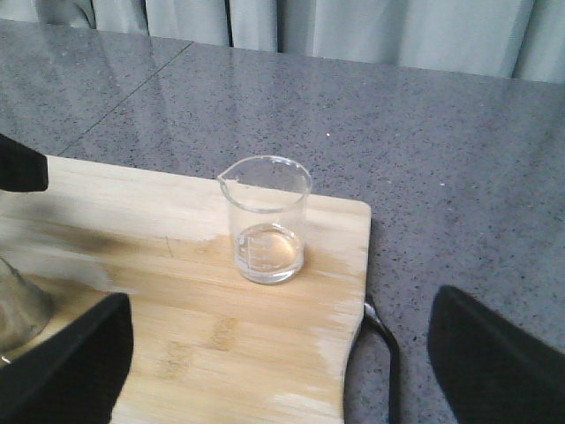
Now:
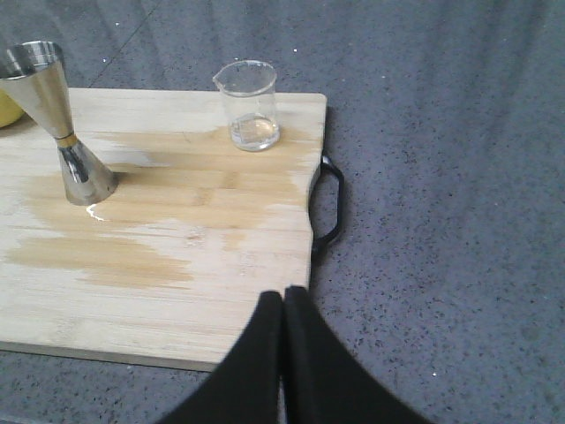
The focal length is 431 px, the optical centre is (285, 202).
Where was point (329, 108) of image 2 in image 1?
[372, 221]
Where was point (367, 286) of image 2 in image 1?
out of view
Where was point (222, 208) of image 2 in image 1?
[203, 389]
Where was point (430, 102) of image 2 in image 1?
[510, 229]
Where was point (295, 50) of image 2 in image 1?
[328, 135]
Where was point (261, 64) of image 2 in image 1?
[290, 162]
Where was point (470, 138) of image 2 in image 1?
out of view
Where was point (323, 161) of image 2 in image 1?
[367, 313]
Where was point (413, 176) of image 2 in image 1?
hidden
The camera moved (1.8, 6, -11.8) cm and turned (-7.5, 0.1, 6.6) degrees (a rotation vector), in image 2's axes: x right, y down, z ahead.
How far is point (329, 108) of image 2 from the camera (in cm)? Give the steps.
Match in image 1: (372, 221)
Lens distortion: small
Corrected for the turn = (372, 221) rotated by (7.5, -0.1, -6.6) degrees = (370, 154)
Parallax in y = 154 - 108 = 46 px
Pixels from centre = 154 - 202 = -48 px
Depth = (focal length × move down - pixels from centre × move ahead) / parallax = (431 × 6 - (-48) × (-11.8)) / 46 = (2586 - 566.4) / 46 = 2019.6 / 46 = 43.9 cm
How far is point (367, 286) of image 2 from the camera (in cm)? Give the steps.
Match in image 1: out of view, so can't triangulate
Estimated depth ≈ 29.4 cm
